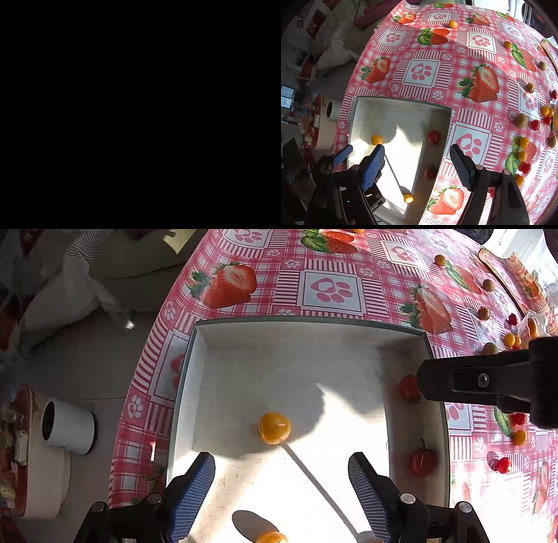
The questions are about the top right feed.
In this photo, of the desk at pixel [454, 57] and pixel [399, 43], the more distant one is pixel [399, 43].
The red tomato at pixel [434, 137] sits seventeen centimetres from the camera.
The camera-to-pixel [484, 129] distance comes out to sixteen centimetres.
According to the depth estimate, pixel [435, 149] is eighteen centimetres from the camera.
